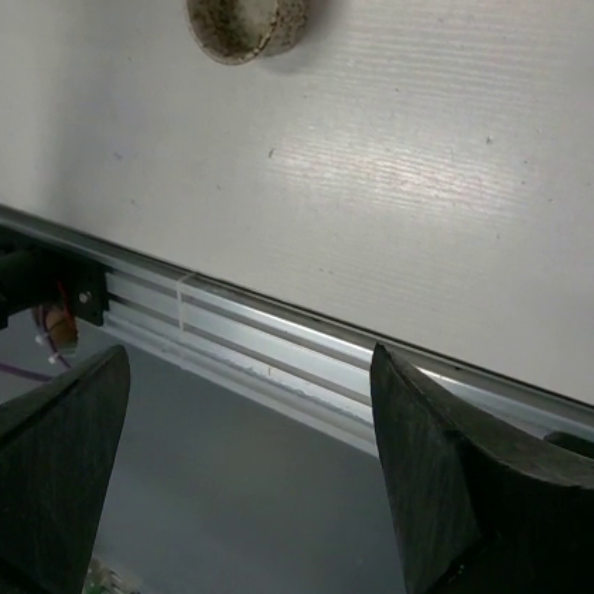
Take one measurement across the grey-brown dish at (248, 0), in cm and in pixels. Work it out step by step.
Actual size ≈ 7.5 cm
Opposite edges: (187, 9), (307, 9)
Apparent size = 307 − 187 = 120 px
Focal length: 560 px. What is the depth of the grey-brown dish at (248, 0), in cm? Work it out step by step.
Depth = focal length × actual size / apparent size = 560 × 7.5 / 120 = 35.0 cm
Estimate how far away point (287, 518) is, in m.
0.510
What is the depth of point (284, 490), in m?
0.500
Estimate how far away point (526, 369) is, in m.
0.331
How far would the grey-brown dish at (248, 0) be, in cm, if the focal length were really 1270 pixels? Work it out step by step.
Depth = focal length × actual size / apparent size = 1270 × 7.5 / 120 = 79.4 cm
